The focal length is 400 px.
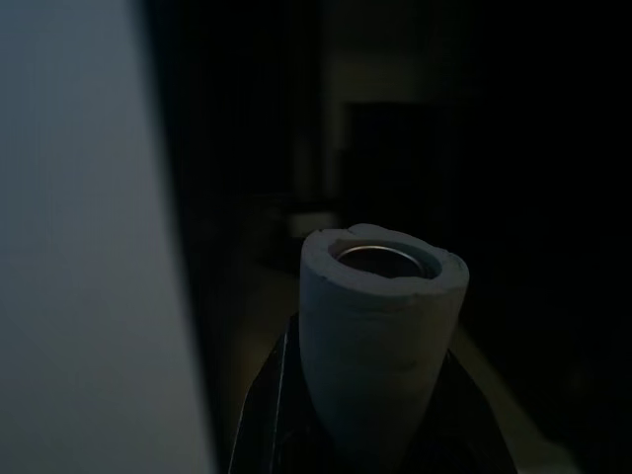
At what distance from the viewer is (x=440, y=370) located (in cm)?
6.8

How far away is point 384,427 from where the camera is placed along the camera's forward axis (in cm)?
6.5

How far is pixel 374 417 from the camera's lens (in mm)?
63

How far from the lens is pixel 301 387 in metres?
0.07

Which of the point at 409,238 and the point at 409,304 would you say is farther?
the point at 409,238

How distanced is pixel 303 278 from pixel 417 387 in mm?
26

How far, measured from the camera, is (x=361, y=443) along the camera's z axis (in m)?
0.06

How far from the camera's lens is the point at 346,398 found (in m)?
0.06

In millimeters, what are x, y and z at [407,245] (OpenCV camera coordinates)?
(18, 3, 75)

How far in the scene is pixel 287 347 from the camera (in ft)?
0.23

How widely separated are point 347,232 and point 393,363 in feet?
0.10

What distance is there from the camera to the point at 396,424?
66 mm

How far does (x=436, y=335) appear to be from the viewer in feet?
0.20

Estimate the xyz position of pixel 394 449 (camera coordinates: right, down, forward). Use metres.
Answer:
(0.014, 0.036, 0.066)

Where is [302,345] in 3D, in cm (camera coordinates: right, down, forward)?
(-0.2, 1.8, 6.5)
